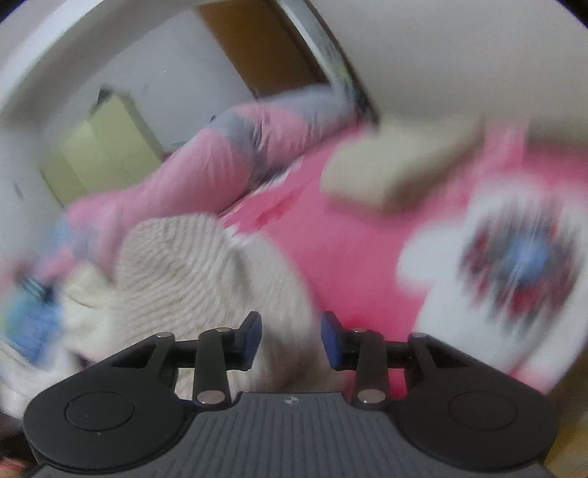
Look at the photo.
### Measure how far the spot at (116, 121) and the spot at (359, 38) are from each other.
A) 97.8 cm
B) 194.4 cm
B

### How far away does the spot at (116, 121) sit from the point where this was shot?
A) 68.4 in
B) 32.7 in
A

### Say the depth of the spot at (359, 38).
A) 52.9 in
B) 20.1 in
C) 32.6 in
A

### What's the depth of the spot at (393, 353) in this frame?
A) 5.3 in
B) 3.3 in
B

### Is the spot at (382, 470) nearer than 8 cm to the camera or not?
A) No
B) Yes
B

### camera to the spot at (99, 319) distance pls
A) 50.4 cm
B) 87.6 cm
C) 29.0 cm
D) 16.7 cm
A

